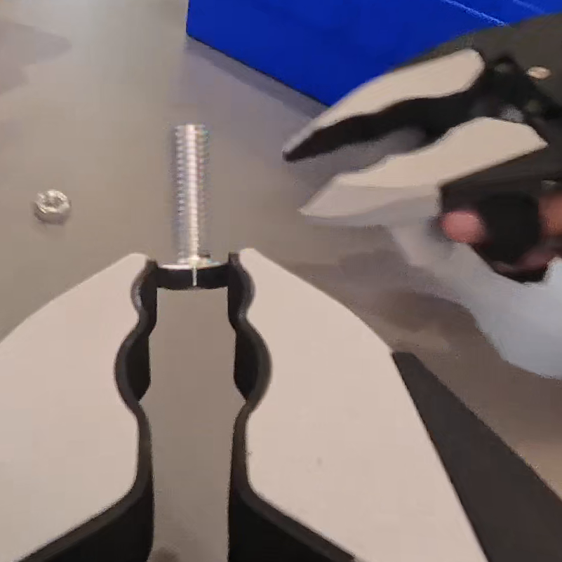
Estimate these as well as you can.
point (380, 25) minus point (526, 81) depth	16 cm
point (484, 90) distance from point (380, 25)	17 cm
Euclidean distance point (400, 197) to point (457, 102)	6 cm
